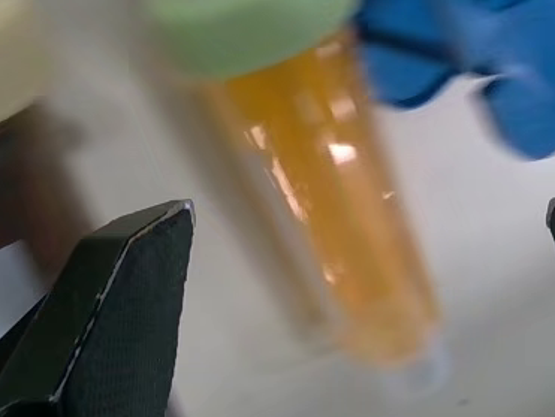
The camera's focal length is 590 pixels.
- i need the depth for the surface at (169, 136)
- 12.3 cm
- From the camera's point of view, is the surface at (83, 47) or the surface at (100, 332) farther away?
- the surface at (83, 47)
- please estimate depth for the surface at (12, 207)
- 11.1 cm
